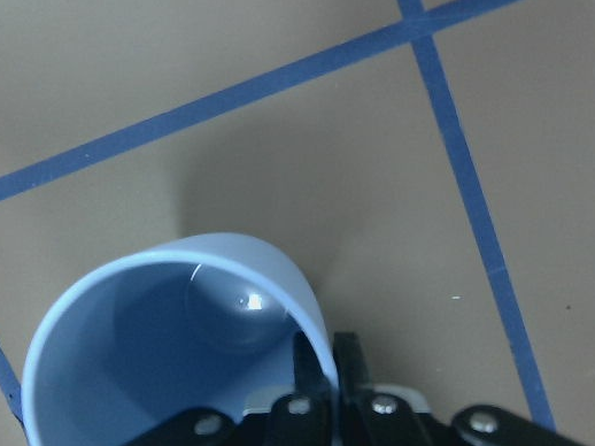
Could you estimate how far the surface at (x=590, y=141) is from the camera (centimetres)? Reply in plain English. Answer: The z-distance from the camera to the surface at (x=590, y=141) is 24.0 cm.
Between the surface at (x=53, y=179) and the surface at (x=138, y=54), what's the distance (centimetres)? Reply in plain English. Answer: The surface at (x=53, y=179) and the surface at (x=138, y=54) sit about 6.7 cm from each other.
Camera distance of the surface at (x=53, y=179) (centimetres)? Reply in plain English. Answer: The range from the camera to the surface at (x=53, y=179) is 23.9 cm.
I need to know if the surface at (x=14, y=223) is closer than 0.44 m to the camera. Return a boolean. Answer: True
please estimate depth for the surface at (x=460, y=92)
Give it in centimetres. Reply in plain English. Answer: The distance from the camera to the surface at (x=460, y=92) is 23.5 cm.
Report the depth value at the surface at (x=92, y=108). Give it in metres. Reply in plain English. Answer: In this image, the depth of the surface at (x=92, y=108) is roughly 0.233 m.
